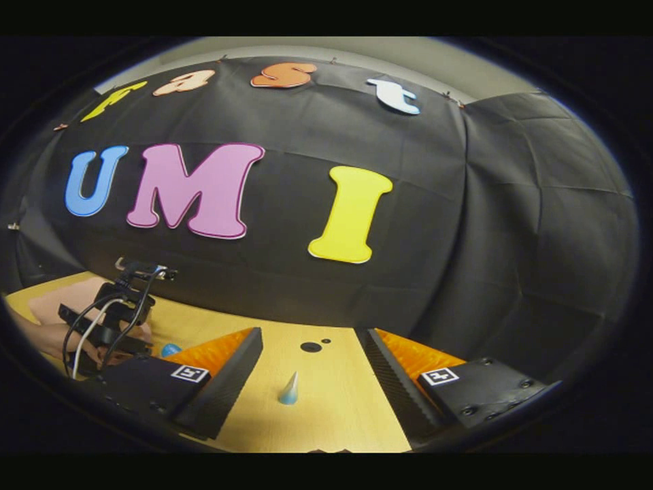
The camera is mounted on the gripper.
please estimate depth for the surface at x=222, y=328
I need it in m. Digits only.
0.458
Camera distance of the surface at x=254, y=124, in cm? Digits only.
39.8
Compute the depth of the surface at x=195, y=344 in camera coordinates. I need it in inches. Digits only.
13.7
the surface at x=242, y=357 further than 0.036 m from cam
Yes
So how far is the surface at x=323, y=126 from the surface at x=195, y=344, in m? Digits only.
0.673
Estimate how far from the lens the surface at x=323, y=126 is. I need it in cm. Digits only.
42.8
